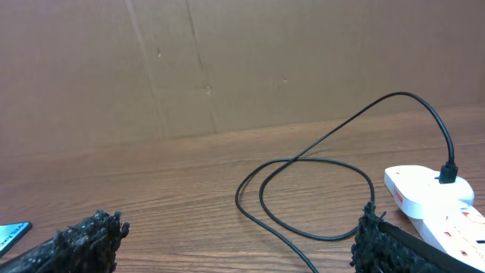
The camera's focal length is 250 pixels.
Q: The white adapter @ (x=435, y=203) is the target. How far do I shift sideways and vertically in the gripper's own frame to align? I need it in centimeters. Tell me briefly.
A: Move 21.1 cm right and 10.6 cm down.
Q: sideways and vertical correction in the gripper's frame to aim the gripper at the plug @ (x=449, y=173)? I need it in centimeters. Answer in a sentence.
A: It's 22.8 cm right and 7.7 cm down in the gripper's frame.
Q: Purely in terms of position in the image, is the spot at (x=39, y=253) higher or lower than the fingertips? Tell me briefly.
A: In the image, the spot at (x=39, y=253) appears lower than the fingertips.
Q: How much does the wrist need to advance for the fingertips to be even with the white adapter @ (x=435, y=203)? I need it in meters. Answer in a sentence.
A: Along where the gripper points, the separation between its tips and the white adapter @ (x=435, y=203) is 0.140 m.
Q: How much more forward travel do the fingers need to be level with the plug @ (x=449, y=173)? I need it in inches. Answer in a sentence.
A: Projected onto the approach axis, the distance from the fingertips to the plug @ (x=449, y=173) comes to 6.1 in.
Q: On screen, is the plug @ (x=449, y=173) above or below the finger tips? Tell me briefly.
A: The plug @ (x=449, y=173) appears above the finger tips in the picture.
